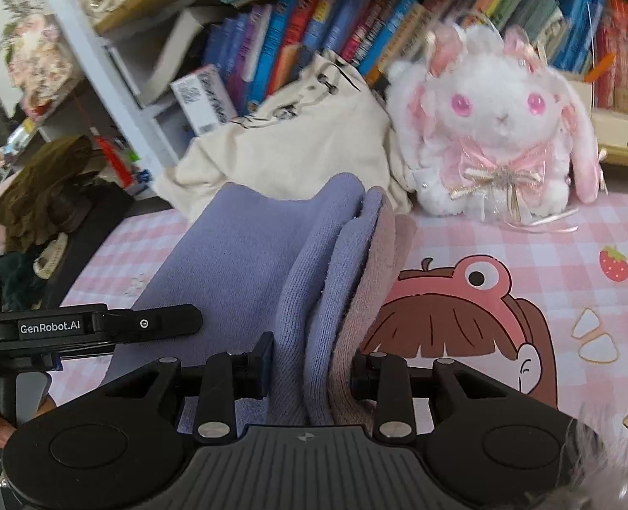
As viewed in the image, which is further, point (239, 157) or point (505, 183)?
point (239, 157)

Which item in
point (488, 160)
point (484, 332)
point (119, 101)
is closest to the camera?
point (484, 332)

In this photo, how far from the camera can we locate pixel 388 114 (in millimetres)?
271

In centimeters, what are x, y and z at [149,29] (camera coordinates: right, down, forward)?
(-25.7, -36.6, 34.2)

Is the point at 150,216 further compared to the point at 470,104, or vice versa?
the point at 150,216

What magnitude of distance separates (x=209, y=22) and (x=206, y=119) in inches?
5.53

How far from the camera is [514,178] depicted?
0.21m

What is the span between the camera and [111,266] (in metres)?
0.42

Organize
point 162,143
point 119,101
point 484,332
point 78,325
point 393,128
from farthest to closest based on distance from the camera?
point 162,143 → point 119,101 → point 393,128 → point 484,332 → point 78,325

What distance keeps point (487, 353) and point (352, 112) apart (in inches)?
9.92

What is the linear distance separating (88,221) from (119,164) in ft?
0.41

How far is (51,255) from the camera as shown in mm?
440

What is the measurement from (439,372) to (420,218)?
0.23 metres

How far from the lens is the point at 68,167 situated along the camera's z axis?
450mm

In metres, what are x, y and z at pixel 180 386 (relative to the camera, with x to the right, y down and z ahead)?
(-0.039, 0.038, 0.079)

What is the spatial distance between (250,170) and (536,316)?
1.049 feet

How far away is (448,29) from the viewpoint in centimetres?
17.9

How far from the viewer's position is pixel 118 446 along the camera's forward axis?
0.04 meters

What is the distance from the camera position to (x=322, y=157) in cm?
31.3

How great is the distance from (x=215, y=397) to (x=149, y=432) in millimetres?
20

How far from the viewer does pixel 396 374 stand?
0.08 meters

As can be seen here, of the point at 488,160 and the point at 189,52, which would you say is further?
the point at 189,52

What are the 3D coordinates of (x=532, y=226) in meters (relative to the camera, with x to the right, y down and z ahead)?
(0.202, -0.028, 0.233)
